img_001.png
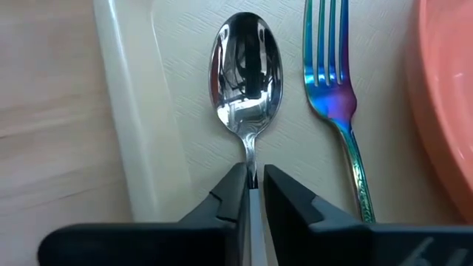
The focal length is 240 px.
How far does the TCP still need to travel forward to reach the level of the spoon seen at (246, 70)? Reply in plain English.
Roughly 0.8in ahead of the tips.
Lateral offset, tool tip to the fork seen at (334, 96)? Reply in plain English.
It comes to 1.6in right.
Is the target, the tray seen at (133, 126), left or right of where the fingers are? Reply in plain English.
Left for the tray seen at (133, 126).
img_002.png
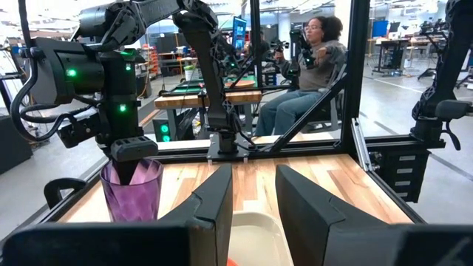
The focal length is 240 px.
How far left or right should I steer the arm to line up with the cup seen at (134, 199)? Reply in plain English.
Looks like 6.5in left.
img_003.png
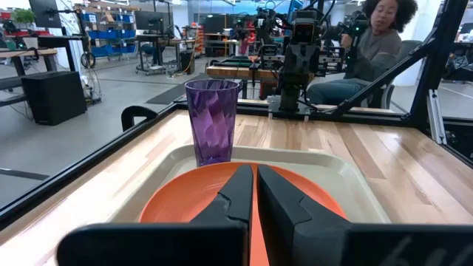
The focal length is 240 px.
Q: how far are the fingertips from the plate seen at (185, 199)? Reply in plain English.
Estimated at 9.7in.
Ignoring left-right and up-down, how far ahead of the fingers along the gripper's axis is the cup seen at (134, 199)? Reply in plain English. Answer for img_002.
The cup seen at (134, 199): 8.0in.
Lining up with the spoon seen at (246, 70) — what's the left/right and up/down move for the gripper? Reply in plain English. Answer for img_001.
It needs 0.2in left and 1.8in up.
